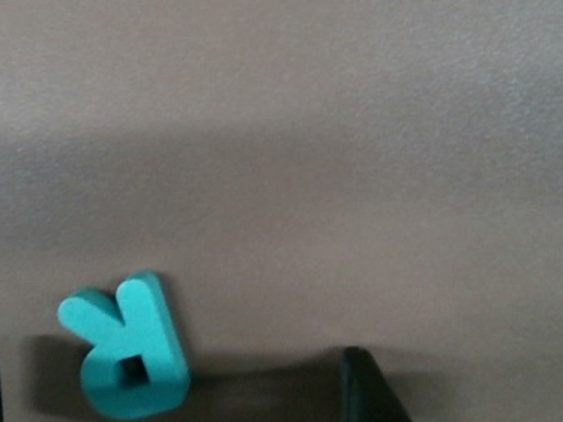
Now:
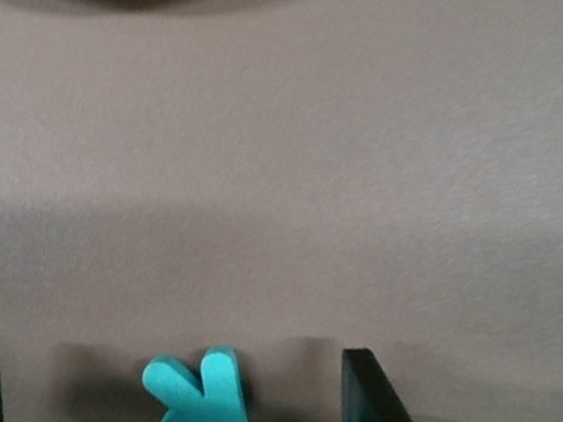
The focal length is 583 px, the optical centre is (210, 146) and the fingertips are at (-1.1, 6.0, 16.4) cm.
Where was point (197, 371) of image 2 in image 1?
[115, 300]
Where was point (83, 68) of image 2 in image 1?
out of view
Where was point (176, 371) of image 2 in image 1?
[93, 304]
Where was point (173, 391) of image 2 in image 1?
[92, 324]
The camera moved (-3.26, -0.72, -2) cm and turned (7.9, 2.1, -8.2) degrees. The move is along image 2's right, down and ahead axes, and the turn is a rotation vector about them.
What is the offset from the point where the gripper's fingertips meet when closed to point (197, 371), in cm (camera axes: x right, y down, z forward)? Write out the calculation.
Same point in image 1: (115, 300)
Lens distortion: small
Without the rotation = (115, 300) rotated by (-7.9, -2.1, 8.2) degrees = (60, 373)
Parallax in x = 60 − 197 = -137 px
Pixels from centre = 60 − 210 = -150 px
Depth = (focal length × move right − pixels from centre × move ahead) ÷ parallax = (583 × (-3.26) − (-150) × (-2)) ÷ (-137) = (-1900.58 − 300) ÷ (-137) = -2200.58 ÷ (-137) = 16.1 cm
Right of the camera = (x − centre x) × depth ÷ focal length = (197 − 210) × 16.1 ÷ 583 = -0.4 cm
Down from the camera = (y − centre y) × depth ÷ focal length = (371 − 146) × 16.1 ÷ 583 = 6.2 cm
Offset = (right, down, depth) − fingertips = (-0.4, 6.2, 16.1) − (-1.1, 6.0, 16.4) = (0.7, 0.2, -0.3) cm
Between the fingers? yes
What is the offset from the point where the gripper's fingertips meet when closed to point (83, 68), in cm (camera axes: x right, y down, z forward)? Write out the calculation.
Same point in image 1: out of view, so can't triangulate
Estimated depth ≈ 18.0 cm
Right of the camera = (x − centre x) × depth ÷ focal length = (83 − 210) × 18.0 ÷ 583 = -3.9 cm
Down from the camera = (y − centre y) × depth ÷ focal length = (68 − 146) × 18.0 ÷ 583 = -2.4 cm
Offset = (right, down, depth) − fingertips = (-3.9, -2.4, 18.0) − (-1.1, 6.0, 16.4) = (-2.8, -8.4, 1.6) cm
Between the fingers? no
